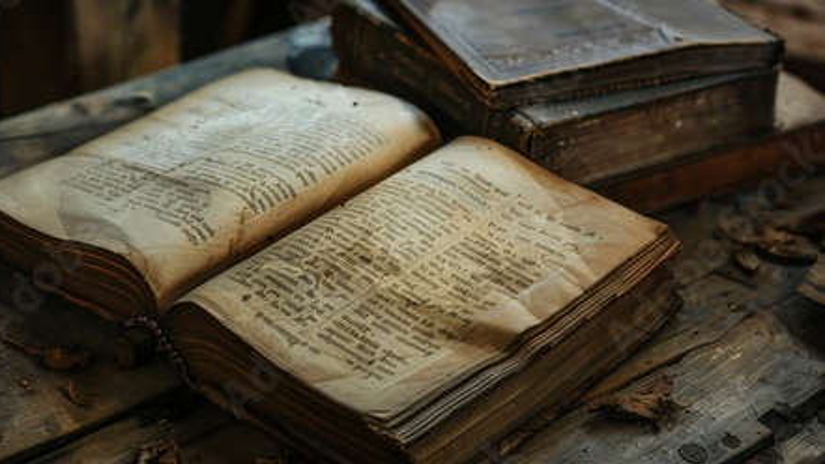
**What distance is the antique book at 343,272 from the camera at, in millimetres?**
approx. 688 millimetres

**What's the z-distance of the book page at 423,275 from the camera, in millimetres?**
approx. 690 millimetres

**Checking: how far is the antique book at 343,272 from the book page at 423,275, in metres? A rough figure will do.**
approx. 0.03 metres

